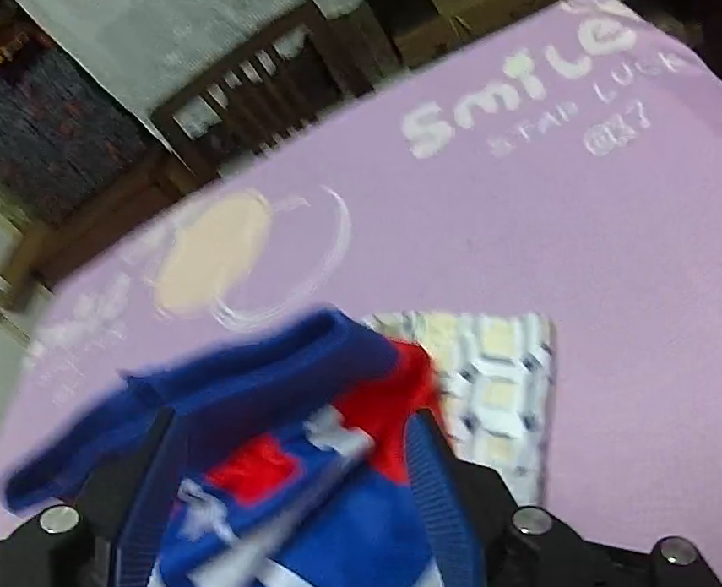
What's the distance to point [485, 529] from the camera position?
About 3.0 inches from the camera.
quick check: point [3, 323] or point [343, 215] closer to cam?
Point [343, 215].
Depth to point [39, 33], please.
Point [39, 33] sits about 46.9 inches away.
How much distance lies between point [141, 539] and point [485, 529], point to point?
~2.3 inches
Looking at this photo, is point [467, 111] farther from the camera than point [141, 539]? Return a boolean.
True
